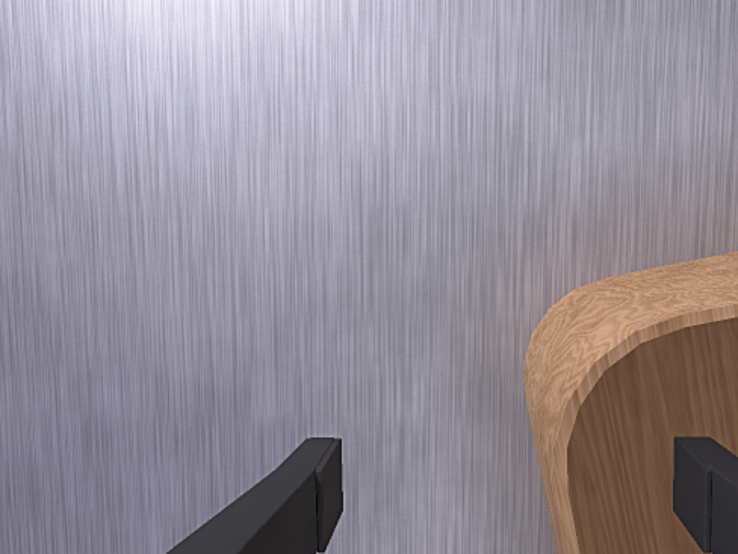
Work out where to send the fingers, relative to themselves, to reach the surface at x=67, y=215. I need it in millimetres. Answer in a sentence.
The fingertips need to go 177 mm left, 76 mm up and 74 mm forward.
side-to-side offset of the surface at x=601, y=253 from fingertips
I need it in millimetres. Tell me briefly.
Should be 43 mm right.
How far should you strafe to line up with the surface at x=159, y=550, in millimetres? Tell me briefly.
145 mm left, roughly.
